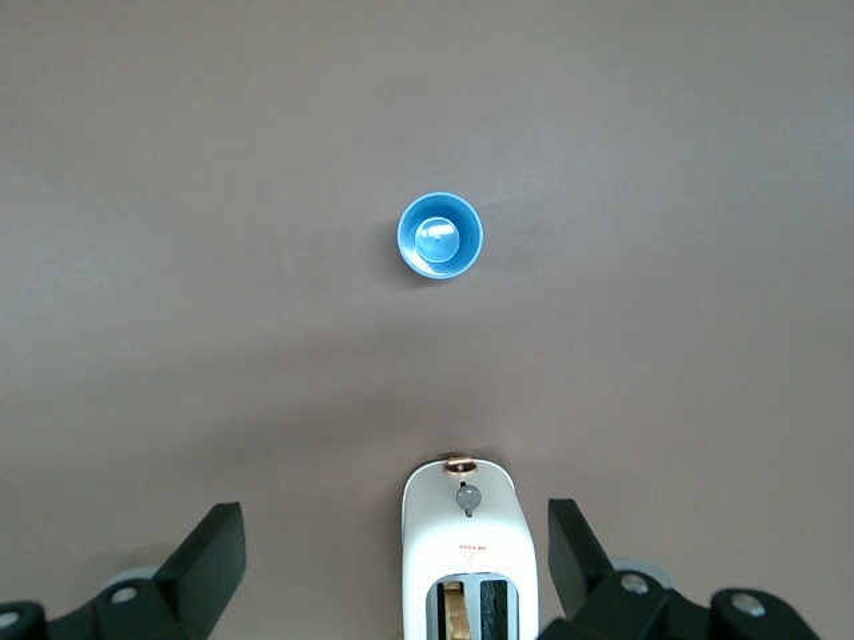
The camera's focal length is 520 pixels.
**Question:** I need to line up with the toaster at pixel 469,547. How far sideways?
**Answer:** It's 50 mm right.

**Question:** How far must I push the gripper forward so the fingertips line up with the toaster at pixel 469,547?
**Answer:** About 302 mm along the axis.

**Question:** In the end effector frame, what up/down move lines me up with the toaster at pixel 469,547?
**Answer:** Moving 190 mm down aligns it.

